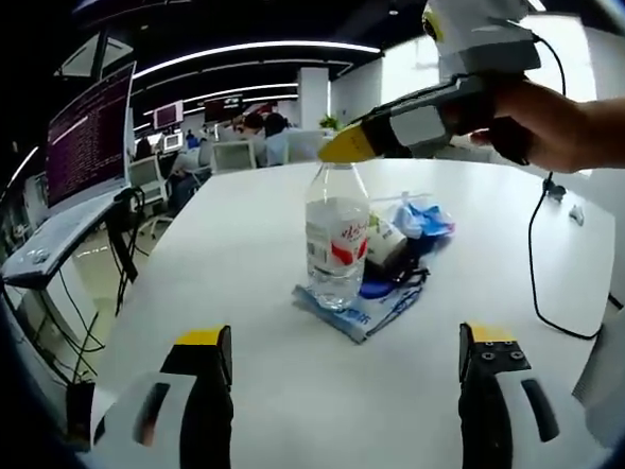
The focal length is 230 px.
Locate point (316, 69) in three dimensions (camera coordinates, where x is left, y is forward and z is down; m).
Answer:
(0.020, 4.724, -4.288)

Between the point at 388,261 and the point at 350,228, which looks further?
the point at 388,261

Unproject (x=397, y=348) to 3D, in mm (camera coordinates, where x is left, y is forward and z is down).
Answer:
(-81, 190, 113)

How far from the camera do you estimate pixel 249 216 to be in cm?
50.8

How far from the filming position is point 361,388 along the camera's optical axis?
0.158 metres

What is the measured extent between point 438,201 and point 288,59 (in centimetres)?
538.0

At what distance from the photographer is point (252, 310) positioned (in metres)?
0.253

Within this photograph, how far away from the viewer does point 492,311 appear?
7.93 inches

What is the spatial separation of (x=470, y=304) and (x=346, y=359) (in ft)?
0.564

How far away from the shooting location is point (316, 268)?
0.700 ft

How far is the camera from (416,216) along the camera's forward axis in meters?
0.355

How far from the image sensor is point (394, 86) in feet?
11.466

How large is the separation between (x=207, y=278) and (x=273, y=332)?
0.150 meters

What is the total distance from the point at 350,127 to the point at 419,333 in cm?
20.7

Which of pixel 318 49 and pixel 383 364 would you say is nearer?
pixel 383 364

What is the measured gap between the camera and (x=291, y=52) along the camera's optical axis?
3852 millimetres

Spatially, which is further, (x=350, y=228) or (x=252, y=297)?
(x=252, y=297)

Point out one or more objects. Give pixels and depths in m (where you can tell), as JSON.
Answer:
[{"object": "clear water bottle", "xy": [335, 231]}, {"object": "white table", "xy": [242, 248], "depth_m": 0.383}, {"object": "flat blue packet", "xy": [357, 310], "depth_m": 0.233}, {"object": "leaf-printed cup", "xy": [383, 238], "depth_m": 0.259}, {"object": "blue wrapper", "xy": [423, 220]}, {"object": "lit monitor", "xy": [88, 125]}]
